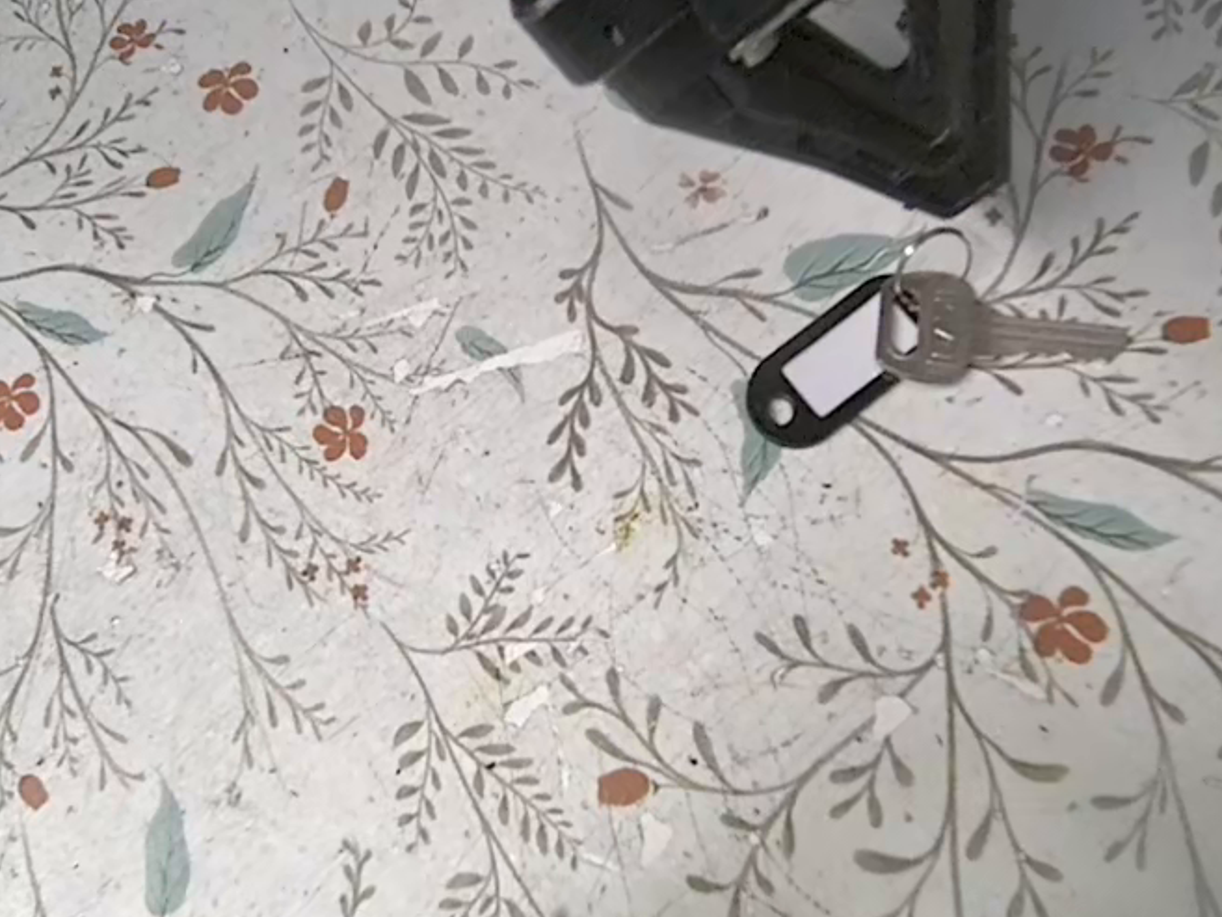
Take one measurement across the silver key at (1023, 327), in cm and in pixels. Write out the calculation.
Actual size: about 5.2 cm
Opposite edges: (880, 327), (1122, 327)
Size in the image = 1122 - 880 = 242 px
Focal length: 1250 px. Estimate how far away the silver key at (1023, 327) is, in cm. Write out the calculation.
Depth = focal length * actual size / size in the image = 1250 * 5.2 / 242 = 26.9 cm
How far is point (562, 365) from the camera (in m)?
0.291
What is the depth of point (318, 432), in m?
0.296
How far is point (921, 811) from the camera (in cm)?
24.5
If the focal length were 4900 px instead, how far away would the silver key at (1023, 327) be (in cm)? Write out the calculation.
Depth = focal length * actual size / size in the image = 4900 * 5.2 / 242 = 105.3 cm
